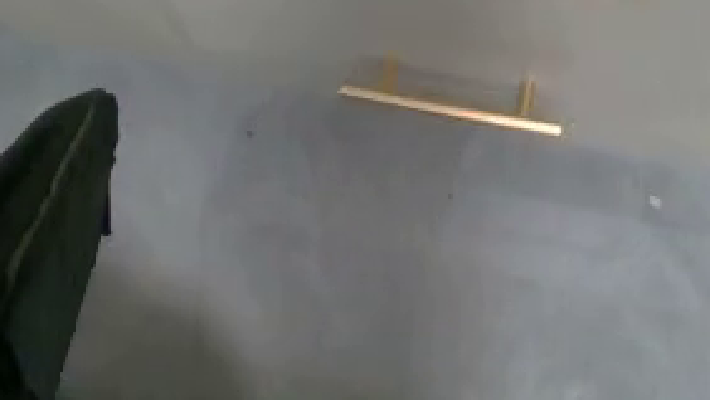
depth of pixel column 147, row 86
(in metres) 0.756 metres
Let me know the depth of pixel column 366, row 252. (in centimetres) 71.6 centimetres
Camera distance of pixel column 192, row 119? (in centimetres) 74.5 centimetres
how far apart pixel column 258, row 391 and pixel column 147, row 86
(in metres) 0.288 metres
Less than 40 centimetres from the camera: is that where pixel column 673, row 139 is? no
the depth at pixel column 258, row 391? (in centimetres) 70.1 centimetres
